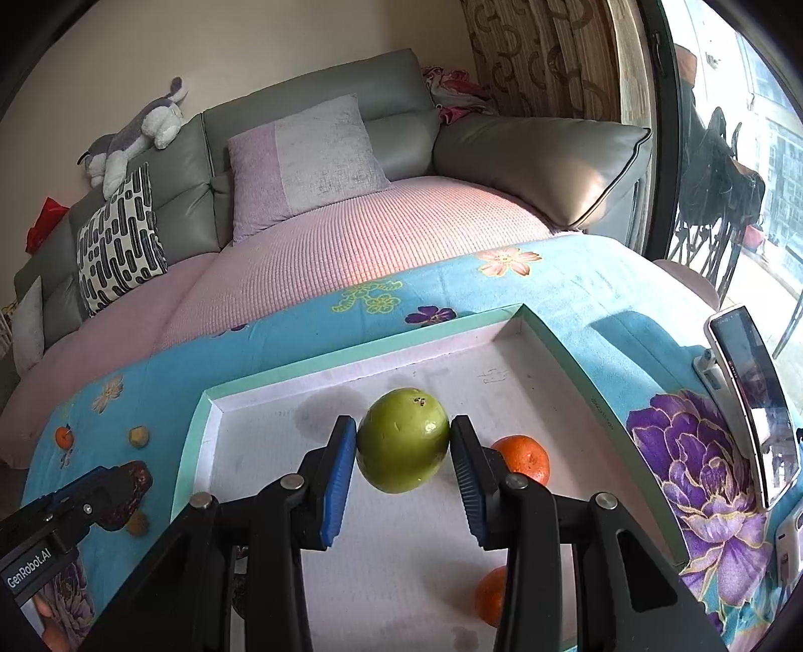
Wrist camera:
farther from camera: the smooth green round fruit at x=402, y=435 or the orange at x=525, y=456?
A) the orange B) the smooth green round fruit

A)

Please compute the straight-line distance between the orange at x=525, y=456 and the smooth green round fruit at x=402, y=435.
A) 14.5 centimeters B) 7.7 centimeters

B)

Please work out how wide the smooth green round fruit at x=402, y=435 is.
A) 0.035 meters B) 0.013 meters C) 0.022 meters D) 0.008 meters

A)

